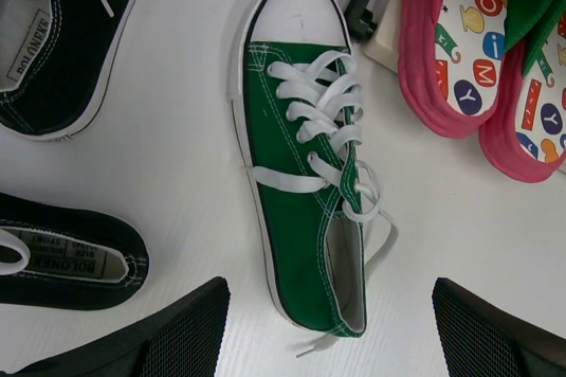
- How far must the jaws travel forward to reach the level of the green white-laced sneaker at [294, 87]?
A. 58mm
B. 99mm
C. 34mm
D. 167mm
- D
- What's the distance between the gripper's fingertips and the black sneaker at [67, 258]?
A. 128mm
B. 322mm
C. 512mm
D. 203mm
- D
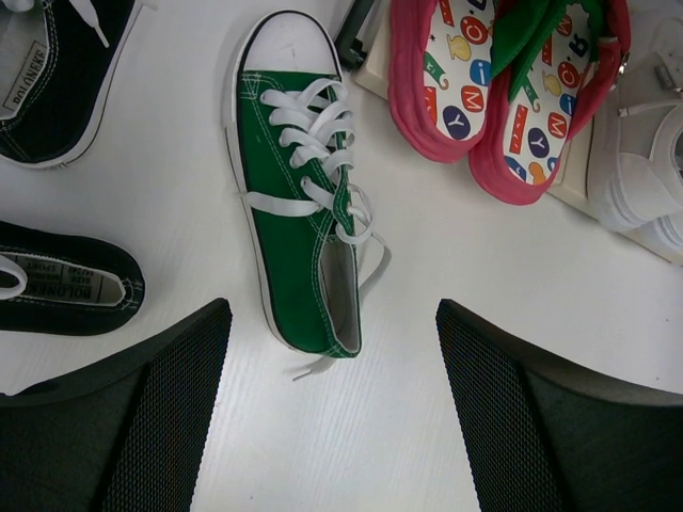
- How far must the jaws travel forward to reach the level of the green white-laced sneaker at [285, 111]?
A. 173mm
B. 106mm
- A
- What's the distance between the gripper's fingertips and the white shoe at [636, 152]?
A. 153mm
B. 240mm
C. 378mm
D. 594mm
- C
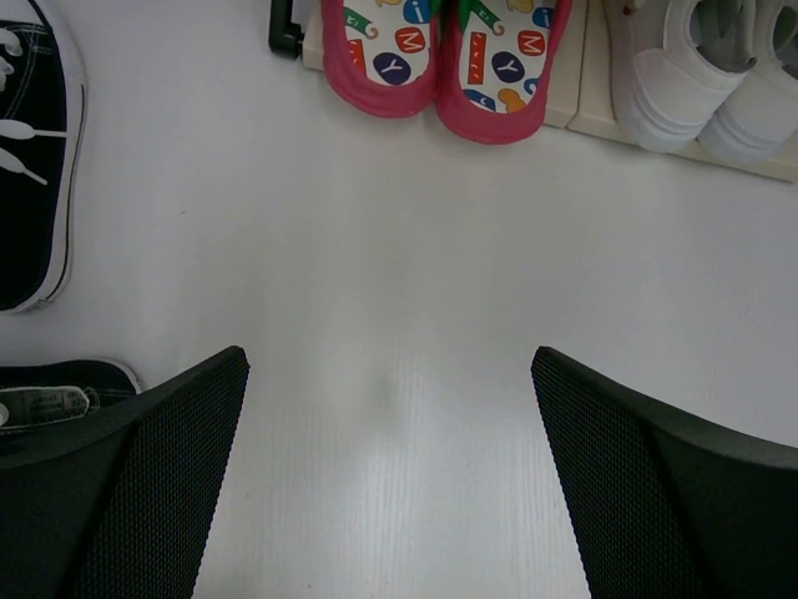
- How far must the jaws travel forward to reach the level of the black sneaker at [43, 77]?
A. 172mm
B. 259mm
- B
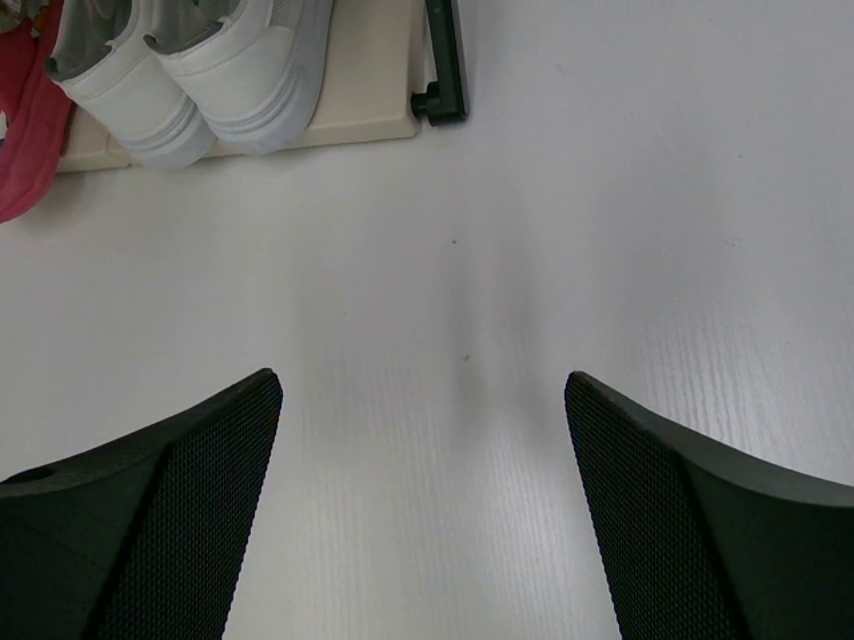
- How far must the jaws travel forward to reach the level of the black metal shelf post?
A. 402mm
B. 212mm
- B
